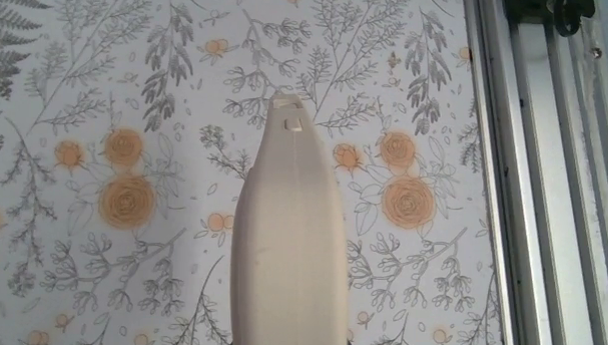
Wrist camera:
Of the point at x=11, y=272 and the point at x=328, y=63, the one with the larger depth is the point at x=328, y=63.
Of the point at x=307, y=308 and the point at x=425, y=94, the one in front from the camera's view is the point at x=307, y=308.
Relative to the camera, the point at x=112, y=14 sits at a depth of 33.9 cm.
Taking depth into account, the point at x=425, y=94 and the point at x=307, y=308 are 31.3 cm apart.
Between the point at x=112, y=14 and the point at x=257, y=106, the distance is 13.8 cm.
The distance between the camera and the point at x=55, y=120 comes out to 31.1 cm.
